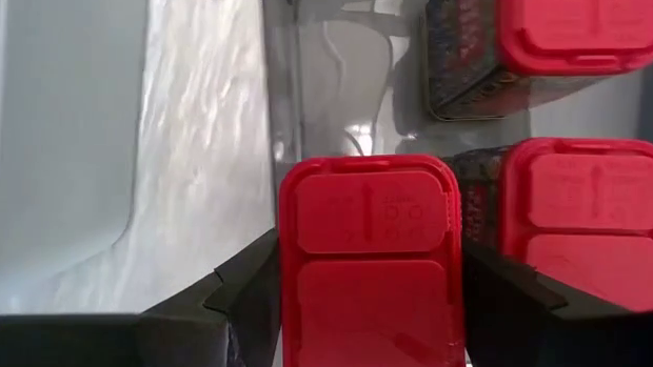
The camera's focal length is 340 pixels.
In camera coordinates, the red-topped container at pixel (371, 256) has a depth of 8 cm.
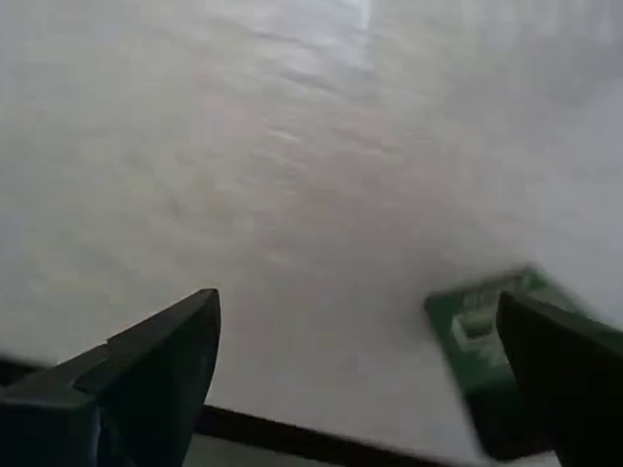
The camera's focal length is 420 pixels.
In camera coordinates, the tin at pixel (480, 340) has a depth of 19 cm.
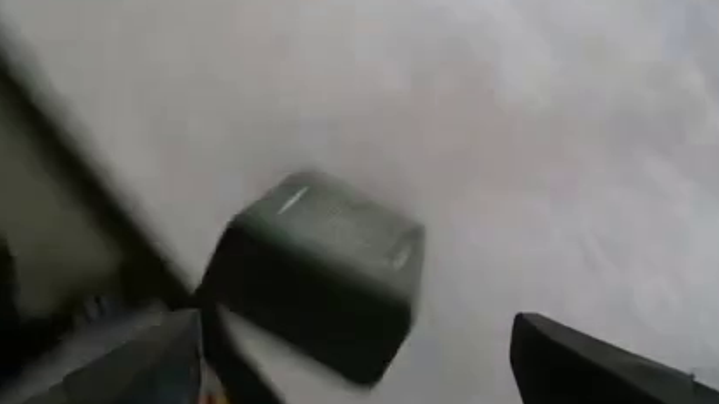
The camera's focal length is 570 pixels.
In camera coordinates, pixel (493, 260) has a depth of 23 cm.
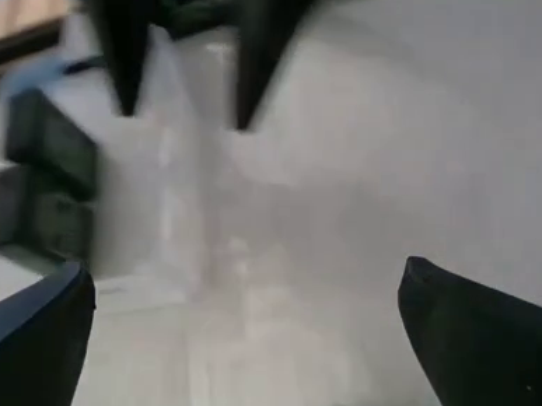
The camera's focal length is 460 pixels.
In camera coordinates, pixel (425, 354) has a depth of 10 cm.
